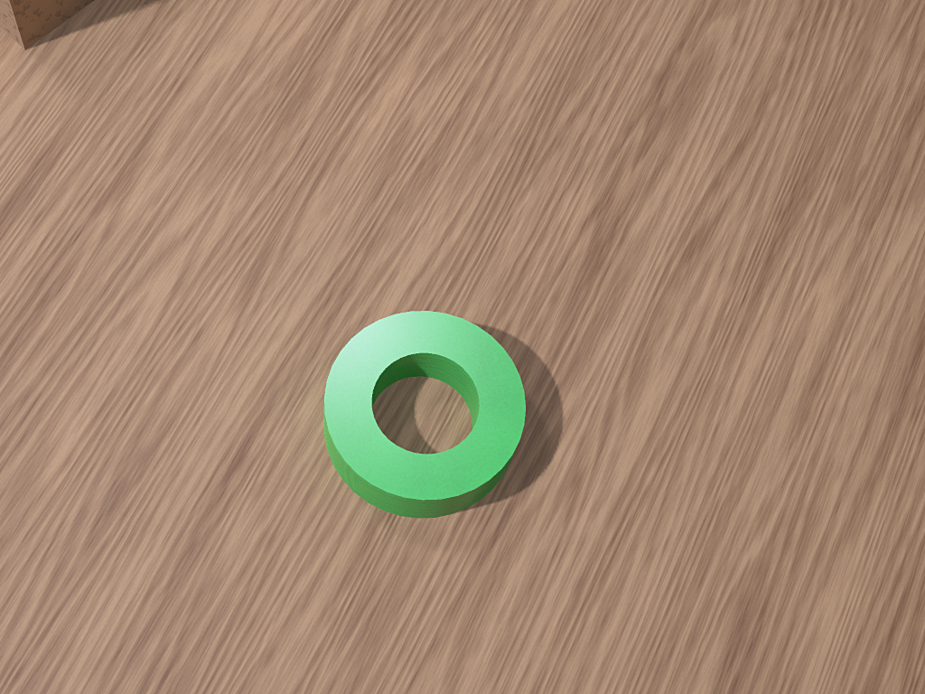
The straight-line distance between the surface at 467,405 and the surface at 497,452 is 2.9 cm.
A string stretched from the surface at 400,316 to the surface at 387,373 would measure 1.8 cm.
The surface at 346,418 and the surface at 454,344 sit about 4.0 cm from each other.
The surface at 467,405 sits 43.0 cm from the camera.
